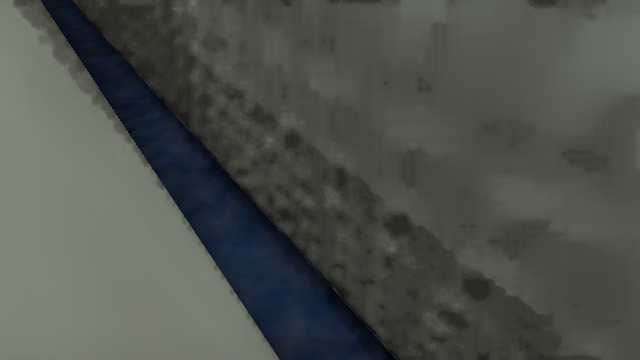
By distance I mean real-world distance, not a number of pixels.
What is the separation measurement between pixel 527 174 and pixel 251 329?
0.27 metres

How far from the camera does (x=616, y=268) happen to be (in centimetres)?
8.1

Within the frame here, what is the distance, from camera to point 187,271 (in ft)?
0.54

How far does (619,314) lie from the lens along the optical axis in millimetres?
88

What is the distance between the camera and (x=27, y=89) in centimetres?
10.7

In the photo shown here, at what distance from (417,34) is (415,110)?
1.02 inches

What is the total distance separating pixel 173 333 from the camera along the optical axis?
3.11 inches

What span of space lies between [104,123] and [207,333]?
0.26 m

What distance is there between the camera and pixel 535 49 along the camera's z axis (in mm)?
68

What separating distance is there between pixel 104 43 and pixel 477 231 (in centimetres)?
122.9

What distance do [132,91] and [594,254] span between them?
908 millimetres

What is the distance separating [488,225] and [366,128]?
6.2 centimetres

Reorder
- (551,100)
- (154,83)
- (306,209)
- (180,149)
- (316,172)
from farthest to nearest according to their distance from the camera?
(154,83), (180,149), (306,209), (316,172), (551,100)

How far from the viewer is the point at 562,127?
0.237 ft

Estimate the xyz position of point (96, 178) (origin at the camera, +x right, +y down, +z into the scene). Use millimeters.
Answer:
(-85, -1, 114)

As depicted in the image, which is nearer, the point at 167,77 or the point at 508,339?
the point at 508,339

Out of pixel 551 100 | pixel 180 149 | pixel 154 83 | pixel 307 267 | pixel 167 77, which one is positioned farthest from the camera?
pixel 154 83

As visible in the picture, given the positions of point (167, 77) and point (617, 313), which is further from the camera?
point (167, 77)

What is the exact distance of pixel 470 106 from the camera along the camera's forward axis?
8.8 cm

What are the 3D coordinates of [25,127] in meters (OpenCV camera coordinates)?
(-0.078, -0.014, 0.079)

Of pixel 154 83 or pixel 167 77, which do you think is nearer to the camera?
pixel 167 77

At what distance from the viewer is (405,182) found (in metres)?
0.14

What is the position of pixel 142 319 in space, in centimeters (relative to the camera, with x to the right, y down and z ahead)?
(-4.0, 3.1, 6.7)
